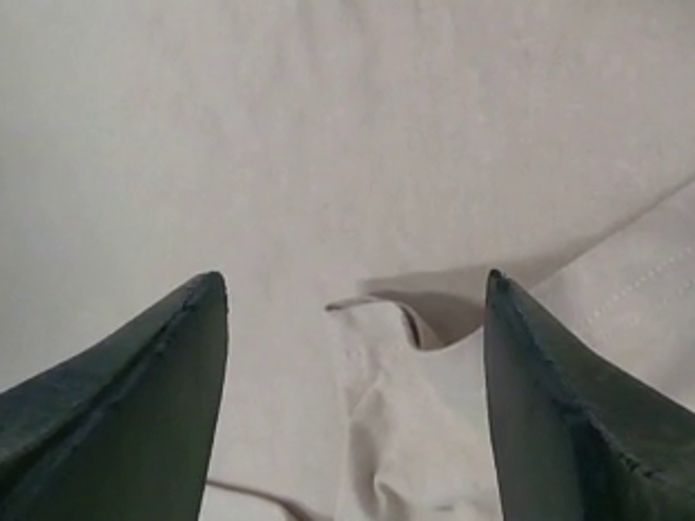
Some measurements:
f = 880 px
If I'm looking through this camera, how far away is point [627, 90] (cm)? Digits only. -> 22.5
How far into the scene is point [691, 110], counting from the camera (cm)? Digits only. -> 21.6
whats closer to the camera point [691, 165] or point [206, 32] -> point [691, 165]
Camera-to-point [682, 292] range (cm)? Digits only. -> 22.7
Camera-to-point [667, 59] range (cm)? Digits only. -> 21.7
